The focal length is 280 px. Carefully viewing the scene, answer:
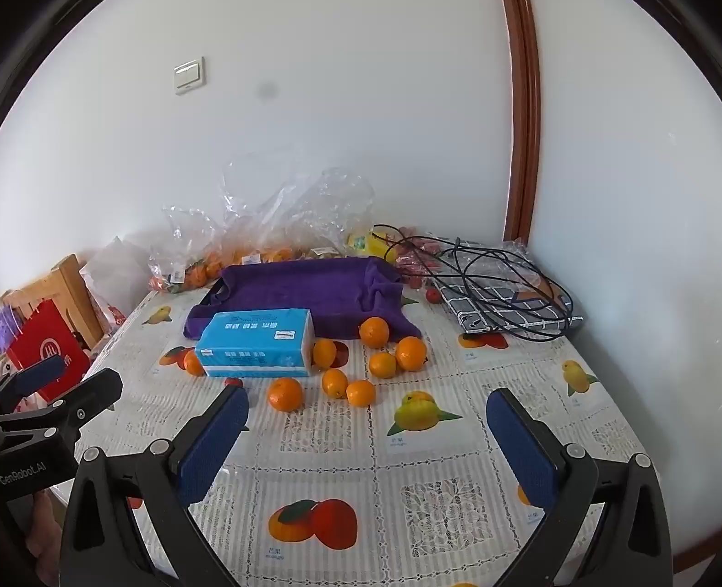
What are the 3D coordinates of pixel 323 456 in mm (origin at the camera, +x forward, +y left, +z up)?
(254, 40, -165)

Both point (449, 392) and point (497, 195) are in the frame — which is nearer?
point (449, 392)

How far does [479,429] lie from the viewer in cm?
26.7

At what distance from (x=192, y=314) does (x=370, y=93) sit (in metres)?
0.586

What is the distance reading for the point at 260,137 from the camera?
1.853ft

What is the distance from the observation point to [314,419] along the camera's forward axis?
0.981 ft

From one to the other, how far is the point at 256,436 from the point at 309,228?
40.5 centimetres

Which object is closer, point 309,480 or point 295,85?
point 309,480

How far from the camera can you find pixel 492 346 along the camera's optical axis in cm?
38.1

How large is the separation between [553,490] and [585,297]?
557 mm

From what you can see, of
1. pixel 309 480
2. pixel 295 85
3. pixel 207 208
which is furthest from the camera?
pixel 207 208

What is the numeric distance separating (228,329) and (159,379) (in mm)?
160

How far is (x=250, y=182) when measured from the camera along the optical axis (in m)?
0.487

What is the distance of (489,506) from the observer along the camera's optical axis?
0.627 ft

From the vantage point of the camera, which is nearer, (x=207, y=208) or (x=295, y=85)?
(x=295, y=85)

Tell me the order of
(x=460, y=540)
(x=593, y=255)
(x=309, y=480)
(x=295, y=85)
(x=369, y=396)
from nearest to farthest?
(x=460, y=540) < (x=309, y=480) < (x=369, y=396) < (x=593, y=255) < (x=295, y=85)

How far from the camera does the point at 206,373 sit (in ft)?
1.188

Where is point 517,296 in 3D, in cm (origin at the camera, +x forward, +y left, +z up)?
(47.7, -29.5, -0.3)

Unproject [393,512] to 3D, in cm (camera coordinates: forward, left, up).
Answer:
(20.2, -2.9, -20.0)

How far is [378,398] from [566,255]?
1.655 ft

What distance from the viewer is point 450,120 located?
0.553 m

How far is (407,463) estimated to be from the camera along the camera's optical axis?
242 millimetres

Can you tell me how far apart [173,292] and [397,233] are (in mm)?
557
